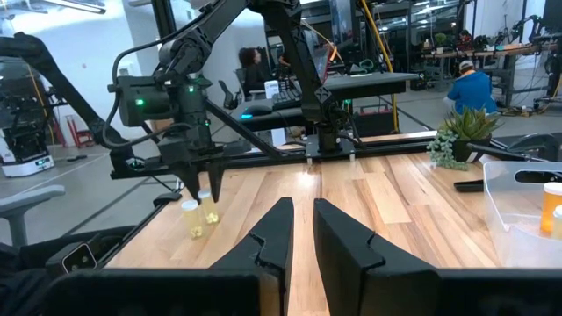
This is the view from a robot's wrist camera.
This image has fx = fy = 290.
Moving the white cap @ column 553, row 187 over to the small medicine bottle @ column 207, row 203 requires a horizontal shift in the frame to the left.
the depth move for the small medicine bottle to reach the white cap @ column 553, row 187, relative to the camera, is closer
